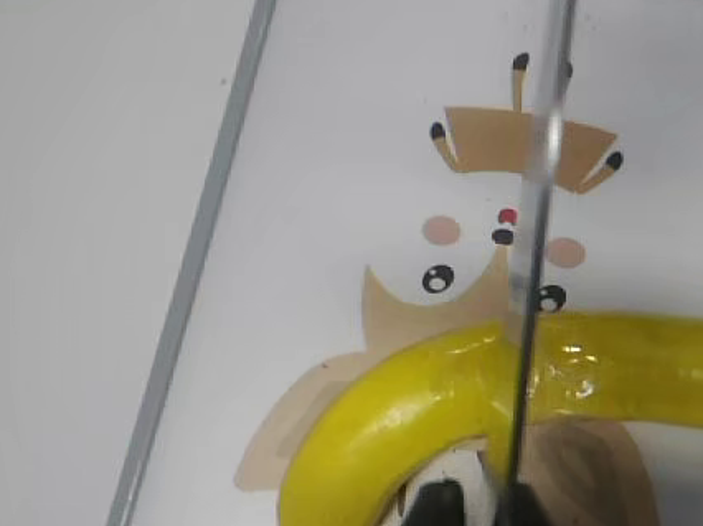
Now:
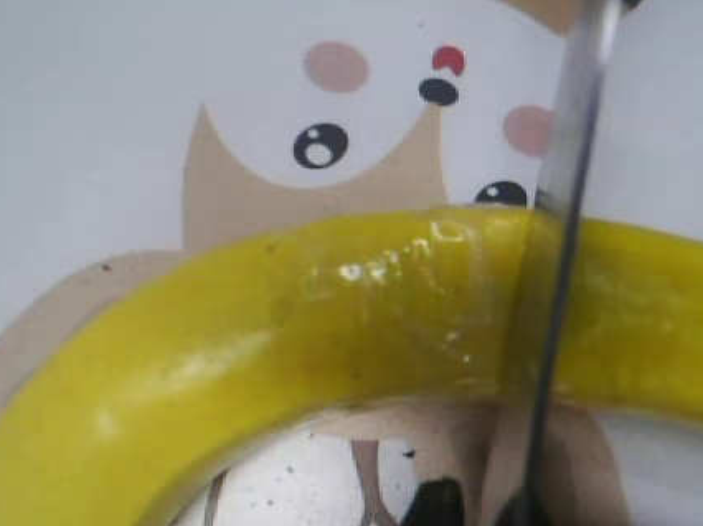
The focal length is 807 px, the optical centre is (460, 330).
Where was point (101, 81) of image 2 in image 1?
[308, 259]
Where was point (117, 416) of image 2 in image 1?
[358, 451]
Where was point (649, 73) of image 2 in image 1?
[632, 206]
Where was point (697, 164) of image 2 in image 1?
[669, 259]
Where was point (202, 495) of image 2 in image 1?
[396, 493]
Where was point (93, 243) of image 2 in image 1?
[315, 354]
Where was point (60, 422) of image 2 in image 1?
[329, 458]
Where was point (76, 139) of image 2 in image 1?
[298, 294]
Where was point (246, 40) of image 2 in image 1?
[387, 222]
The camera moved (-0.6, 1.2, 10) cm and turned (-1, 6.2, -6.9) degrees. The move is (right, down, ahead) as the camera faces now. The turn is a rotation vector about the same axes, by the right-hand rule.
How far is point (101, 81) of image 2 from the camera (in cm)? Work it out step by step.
Match in image 1: (308, 259)
Lens distortion: small
Corrected for the turn = (308, 259) rotated by (1, -6.2, 6.9) degrees = (226, 219)
Disparity in y = 219 − 81 = 138 px
Pixels from centre = 219 − 330 = -111 px
Depth = (focal length × move down − pixels from centre × move ahead) / disparity = (807 × 1.2 − (-111) × 10) / 138 = (968.4 − (-1110)) / 138 = 2078.4 / 138 = 15.1 cm
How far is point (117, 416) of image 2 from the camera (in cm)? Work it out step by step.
Match in image 1: (358, 451)
Lens distortion: small
Corrected for the turn = (358, 451) rotated by (1, -6.2, 6.9) degrees = (255, 420)
Disparity in x = 255 − 117 = 138 px
Pixels from centre = 255 − 460 = -205 px
Depth = (focal length × move right − pixels from centre × move ahead) / disparity = (807 × (-0.6) − (-205) × 10) / 138 = (-484.2 − (-2050)) / 138 = 1565.8 / 138 = 11.3 cm
